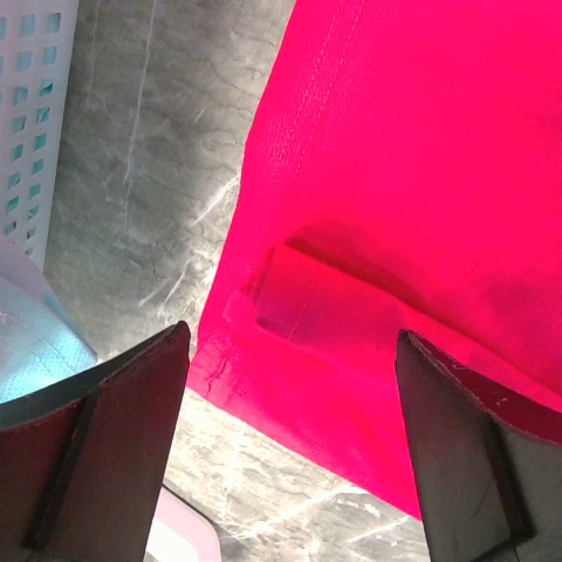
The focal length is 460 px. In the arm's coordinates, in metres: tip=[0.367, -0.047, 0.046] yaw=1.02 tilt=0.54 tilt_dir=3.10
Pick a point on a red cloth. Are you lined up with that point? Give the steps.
Red cloth: at (464, 176)
Where the gripper would land: (316, 301)
Error right in the picture ≈ 0.047 m
Error up in the picture ≈ 0.049 m
Picture right, in the arm's axes = (cos(yaw), sin(yaw)) = (cos(1.02), sin(1.02)) = (0.523, 0.852)
Picture up, in the arm's axes = (-sin(yaw), cos(yaw)) = (-0.852, 0.523)
Move = error right × picture right + error up × picture up = 0.047 × (0.523, 0.852) + 0.049 × (-0.852, 0.523) = (-0.017, 0.066) m
Target = tip + move = (0.367, -0.047) + (-0.017, 0.066) = (0.350, 0.019) m
Length of the move = √((-0.017)² + 0.066²) = 0.068 m
Lined up (within 0.02 m)? 0.068 ≥ 0.02, so no
